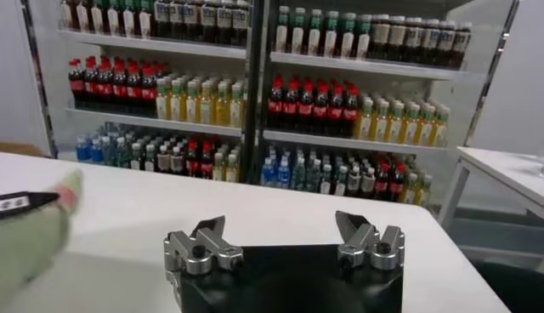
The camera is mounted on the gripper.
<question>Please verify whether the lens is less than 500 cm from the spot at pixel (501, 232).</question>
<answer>Yes</answer>
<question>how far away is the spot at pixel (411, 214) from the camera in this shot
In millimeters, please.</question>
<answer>Roughly 621 mm</answer>
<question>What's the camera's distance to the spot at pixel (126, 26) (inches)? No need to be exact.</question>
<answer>Roughly 51 in</answer>
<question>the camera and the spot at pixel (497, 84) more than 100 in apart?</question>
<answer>No</answer>
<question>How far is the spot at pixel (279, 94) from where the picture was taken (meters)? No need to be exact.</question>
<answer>Roughly 1.33 m</answer>
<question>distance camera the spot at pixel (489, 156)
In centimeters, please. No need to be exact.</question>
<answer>Roughly 112 cm</answer>
